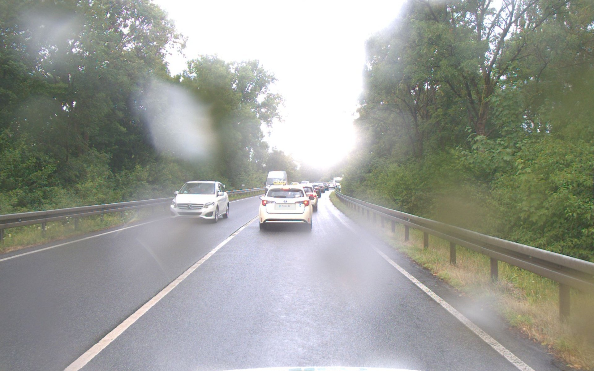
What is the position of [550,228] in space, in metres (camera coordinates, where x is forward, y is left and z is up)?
(10.08, -5.02, -0.88)

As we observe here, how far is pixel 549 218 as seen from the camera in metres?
10.3

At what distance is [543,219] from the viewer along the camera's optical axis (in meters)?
9.90

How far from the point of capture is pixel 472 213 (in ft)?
48.7

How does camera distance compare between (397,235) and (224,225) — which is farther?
(224,225)

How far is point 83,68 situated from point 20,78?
2.97m

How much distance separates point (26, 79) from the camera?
62.7 feet

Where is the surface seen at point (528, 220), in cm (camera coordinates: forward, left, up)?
(1129, -513, -82)

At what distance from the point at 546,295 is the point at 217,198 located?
15.3 m

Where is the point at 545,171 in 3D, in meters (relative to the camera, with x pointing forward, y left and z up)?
(11.02, -5.38, 0.24)

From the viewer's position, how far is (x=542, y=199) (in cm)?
1020

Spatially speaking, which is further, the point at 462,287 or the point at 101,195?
the point at 101,195

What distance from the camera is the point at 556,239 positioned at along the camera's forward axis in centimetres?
923

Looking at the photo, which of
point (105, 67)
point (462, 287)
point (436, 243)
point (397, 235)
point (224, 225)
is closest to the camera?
point (462, 287)

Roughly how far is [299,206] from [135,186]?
15328 millimetres

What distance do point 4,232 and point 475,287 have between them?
1039 cm

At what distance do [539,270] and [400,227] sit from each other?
10040 millimetres

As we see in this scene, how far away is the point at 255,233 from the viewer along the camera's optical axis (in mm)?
15462

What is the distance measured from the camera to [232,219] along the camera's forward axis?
21.4 meters

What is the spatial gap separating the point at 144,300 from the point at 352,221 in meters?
14.5

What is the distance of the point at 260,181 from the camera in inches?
3101

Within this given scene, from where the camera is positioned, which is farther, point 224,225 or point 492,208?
point 224,225

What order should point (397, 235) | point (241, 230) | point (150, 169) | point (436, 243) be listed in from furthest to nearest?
1. point (150, 169)
2. point (241, 230)
3. point (397, 235)
4. point (436, 243)
